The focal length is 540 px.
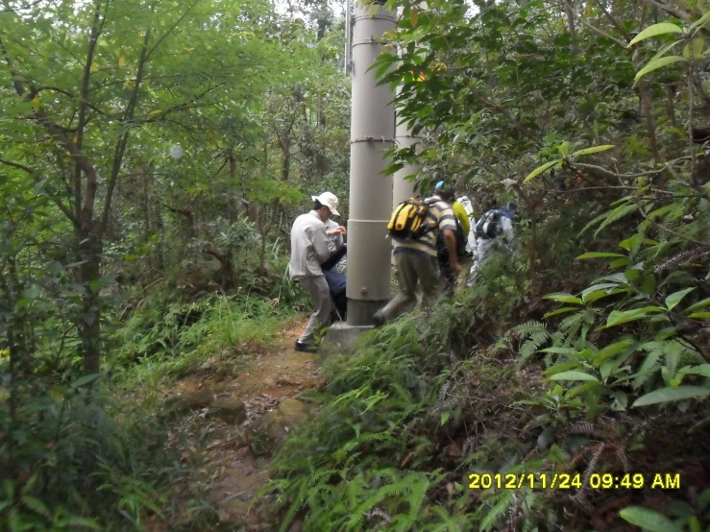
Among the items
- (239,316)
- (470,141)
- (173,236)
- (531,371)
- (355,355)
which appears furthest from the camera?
(173,236)

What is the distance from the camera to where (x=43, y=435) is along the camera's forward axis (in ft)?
10.8

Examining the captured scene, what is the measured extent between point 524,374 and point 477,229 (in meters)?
3.92

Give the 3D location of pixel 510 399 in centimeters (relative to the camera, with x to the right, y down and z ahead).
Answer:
(89, 77, 311)

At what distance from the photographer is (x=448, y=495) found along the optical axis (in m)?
2.95

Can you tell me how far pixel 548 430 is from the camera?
2654 millimetres

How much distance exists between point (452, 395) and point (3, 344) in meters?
2.70

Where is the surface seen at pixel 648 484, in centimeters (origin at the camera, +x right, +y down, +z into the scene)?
(117, 87, 217)

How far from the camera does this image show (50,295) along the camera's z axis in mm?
3504

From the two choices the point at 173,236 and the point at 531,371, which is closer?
the point at 531,371

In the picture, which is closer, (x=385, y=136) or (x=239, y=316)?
(x=385, y=136)

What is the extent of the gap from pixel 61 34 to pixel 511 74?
10.3ft

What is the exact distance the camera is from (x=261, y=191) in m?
5.38

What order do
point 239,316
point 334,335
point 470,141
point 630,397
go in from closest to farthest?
point 630,397 → point 470,141 → point 334,335 → point 239,316

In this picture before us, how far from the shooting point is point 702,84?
3398 millimetres

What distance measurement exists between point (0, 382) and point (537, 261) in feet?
12.0

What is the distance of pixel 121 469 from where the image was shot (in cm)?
359

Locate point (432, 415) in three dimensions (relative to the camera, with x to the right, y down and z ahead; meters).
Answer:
(0.50, 0.95, 3.46)

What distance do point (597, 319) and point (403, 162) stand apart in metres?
1.88

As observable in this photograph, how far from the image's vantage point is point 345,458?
3.66 meters

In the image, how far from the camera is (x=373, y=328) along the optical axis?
576 cm

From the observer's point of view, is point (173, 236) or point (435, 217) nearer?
point (435, 217)

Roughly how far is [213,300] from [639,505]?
696 centimetres
